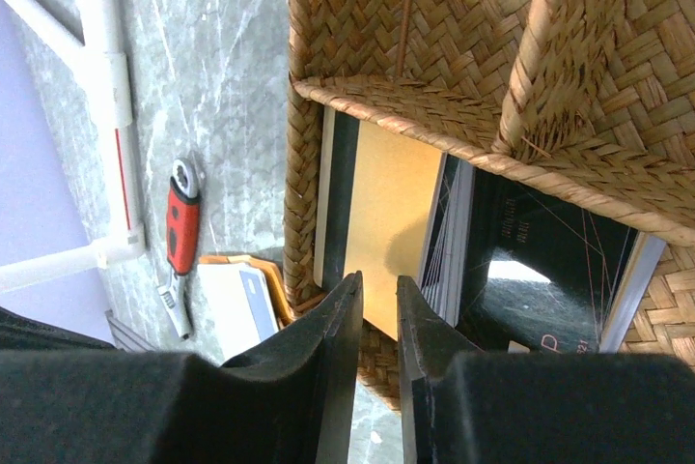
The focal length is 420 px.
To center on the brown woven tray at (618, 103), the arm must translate right.
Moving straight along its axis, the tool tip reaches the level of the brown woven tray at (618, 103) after 1.3 inches.
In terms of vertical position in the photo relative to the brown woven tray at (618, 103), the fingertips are further down.
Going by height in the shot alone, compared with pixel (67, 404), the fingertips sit higher.
